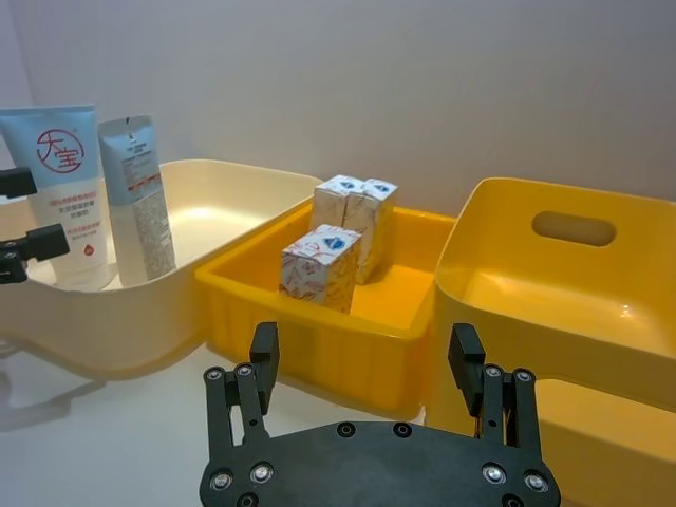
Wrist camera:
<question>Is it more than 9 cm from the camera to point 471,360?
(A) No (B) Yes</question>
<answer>(B) Yes</answer>
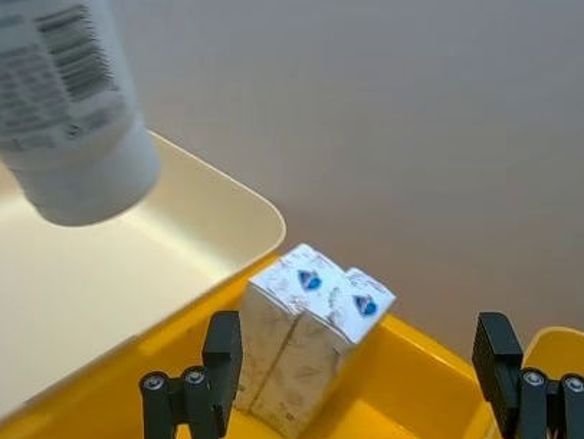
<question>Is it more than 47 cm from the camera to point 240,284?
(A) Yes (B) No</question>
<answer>(B) No</answer>
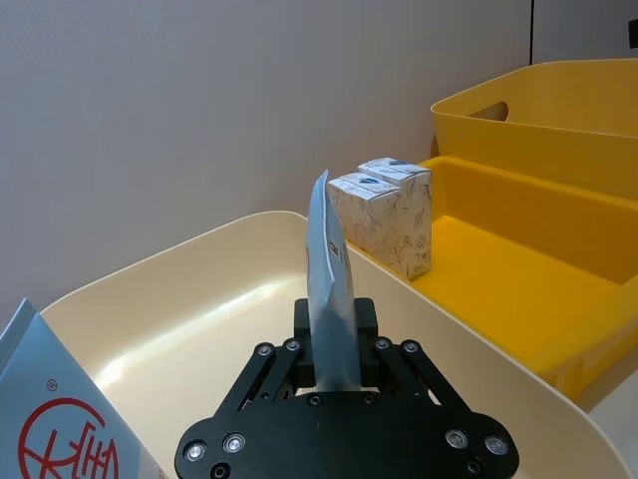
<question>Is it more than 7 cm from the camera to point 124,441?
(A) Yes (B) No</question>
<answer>(A) Yes</answer>
